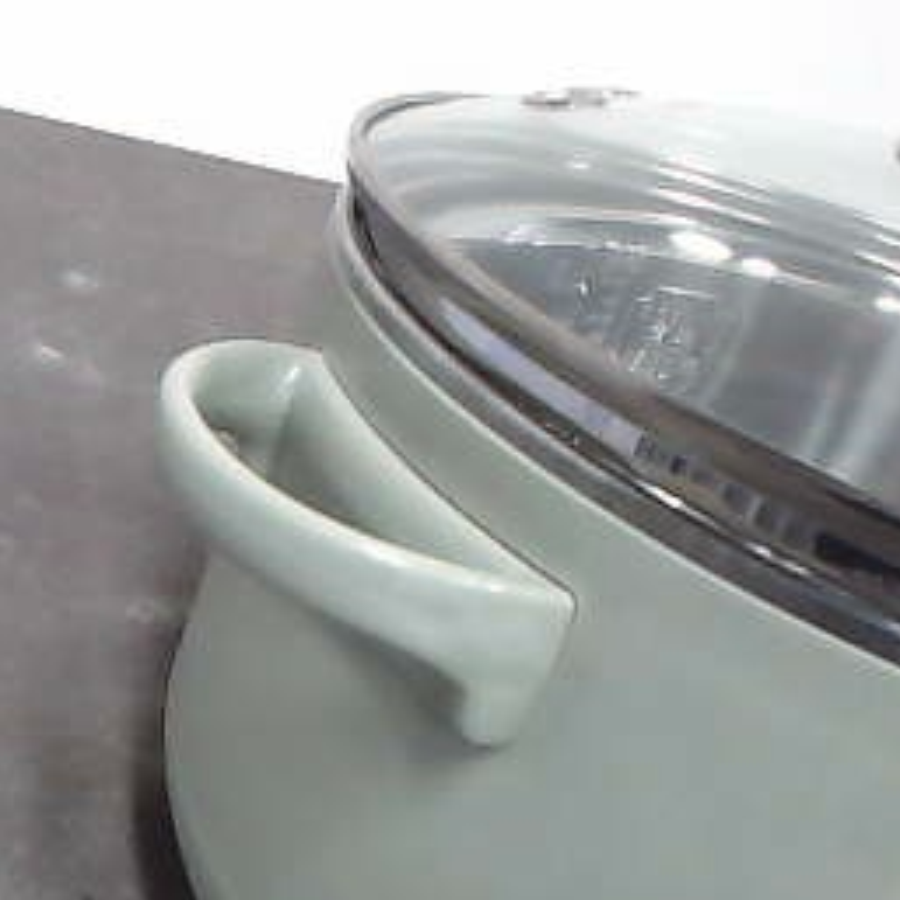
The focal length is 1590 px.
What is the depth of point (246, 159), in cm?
77.6
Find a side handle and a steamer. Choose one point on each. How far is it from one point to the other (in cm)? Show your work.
Side handle: at (355, 530), depth ≈ 22.9 cm
Steamer: at (793, 866), depth ≈ 20.1 cm
Offset in the image plane ≈ 7.0 cm
Depth offset = 22.9 − 20.1 = 2.8 cm
Straight-line distance = √(offset in the image plane² + depth offset²) = √(7.0² + 2.8²) = 7.5 cm
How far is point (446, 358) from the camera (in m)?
0.225
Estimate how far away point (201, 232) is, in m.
0.659
